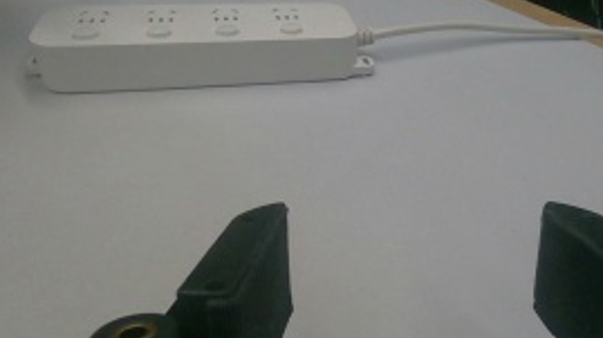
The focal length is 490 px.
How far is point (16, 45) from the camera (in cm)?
33.6
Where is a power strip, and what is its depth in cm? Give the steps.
Position in the image: (106, 45)
Opposite edges: (32, 48), (357, 48)
Span in the image = 357 − 32 = 325 px
True span ≈ 19.5 cm
Depth = focal length × true span ÷ span in the image = 490 × 19.5 ÷ 325 = 29.4 cm
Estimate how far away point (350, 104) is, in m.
0.317
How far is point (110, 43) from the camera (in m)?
0.289
